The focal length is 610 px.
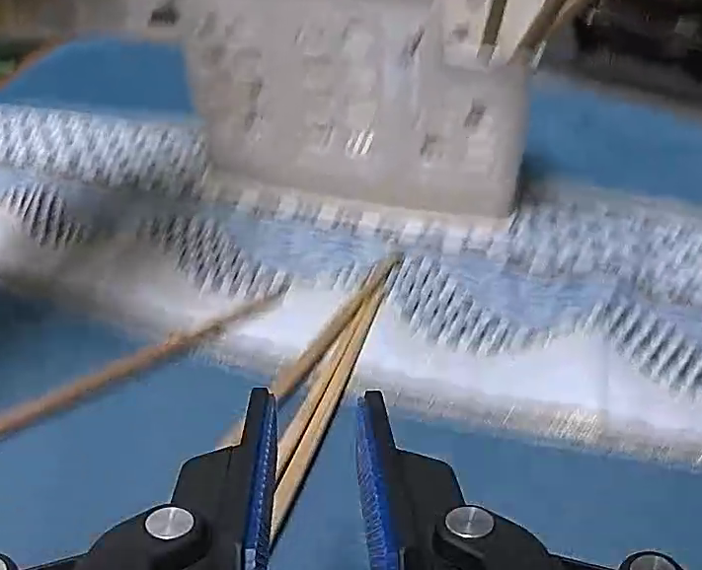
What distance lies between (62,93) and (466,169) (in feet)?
1.268

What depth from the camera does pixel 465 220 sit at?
0.339 meters

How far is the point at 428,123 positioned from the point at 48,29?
2.062 ft

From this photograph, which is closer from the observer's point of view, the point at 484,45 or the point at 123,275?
the point at 484,45

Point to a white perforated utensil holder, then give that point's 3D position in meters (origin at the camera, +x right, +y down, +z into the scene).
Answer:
[360, 100], at (0.006, -0.093, 0.297)

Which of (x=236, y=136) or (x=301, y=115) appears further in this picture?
(x=236, y=136)

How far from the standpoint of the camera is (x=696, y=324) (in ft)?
0.945

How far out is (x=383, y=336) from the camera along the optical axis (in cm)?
29.0

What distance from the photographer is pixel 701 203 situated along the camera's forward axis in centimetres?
36.6

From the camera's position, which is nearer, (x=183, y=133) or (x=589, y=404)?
(x=589, y=404)

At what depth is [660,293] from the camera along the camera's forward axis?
30.5cm

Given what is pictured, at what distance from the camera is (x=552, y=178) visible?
1.259ft

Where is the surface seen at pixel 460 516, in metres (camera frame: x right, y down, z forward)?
(0.016, 0.033, 0.080)

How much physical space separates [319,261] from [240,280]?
4.3cm

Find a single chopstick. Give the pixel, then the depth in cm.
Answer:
[74, 395], 26.3 cm

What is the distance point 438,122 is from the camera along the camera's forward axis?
11.68 inches

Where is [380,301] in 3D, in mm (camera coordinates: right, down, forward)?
(15, 8, 305)

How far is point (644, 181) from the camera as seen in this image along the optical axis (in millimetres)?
385

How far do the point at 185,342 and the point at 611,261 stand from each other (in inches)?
9.22

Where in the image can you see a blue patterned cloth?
[508,504]
